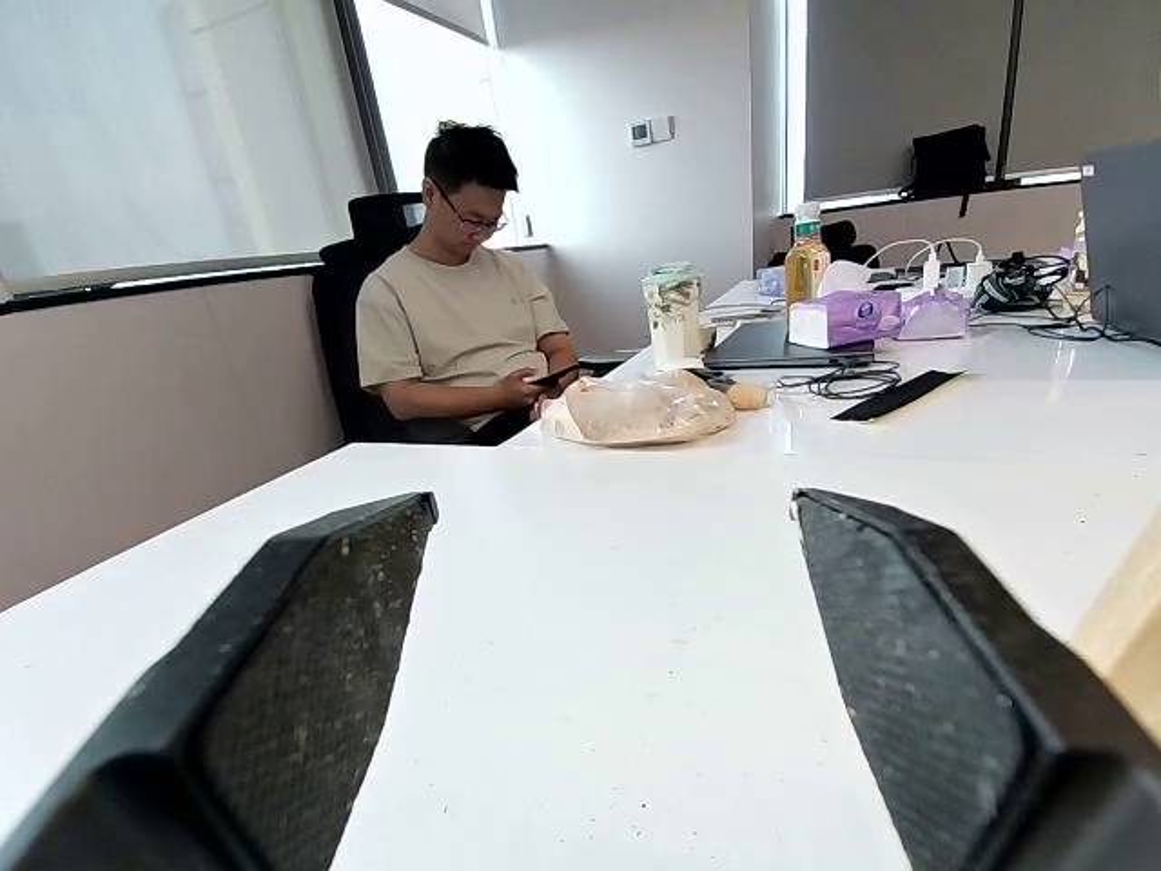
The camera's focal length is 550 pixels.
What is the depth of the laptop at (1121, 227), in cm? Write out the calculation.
Real size ≈ 22.4 cm
Opposite edges: (1121, 147), (1121, 329)
Size in pixels = 329 - 147 = 182 px
Distance = focal length × real size / size in pixels = 550 × 22.4 / 182 = 67.7 cm
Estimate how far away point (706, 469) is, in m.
0.476
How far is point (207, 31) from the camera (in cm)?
122.0
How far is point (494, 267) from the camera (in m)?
1.244
